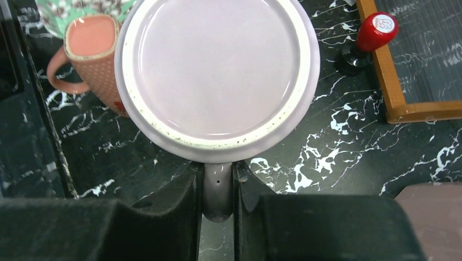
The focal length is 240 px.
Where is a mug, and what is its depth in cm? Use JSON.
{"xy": [217, 61], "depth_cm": 11.4}
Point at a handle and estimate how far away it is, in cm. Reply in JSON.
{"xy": [377, 32], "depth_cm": 24.3}
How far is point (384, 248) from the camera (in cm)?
2.9
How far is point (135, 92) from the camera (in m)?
0.114
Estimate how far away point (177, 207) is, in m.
0.075
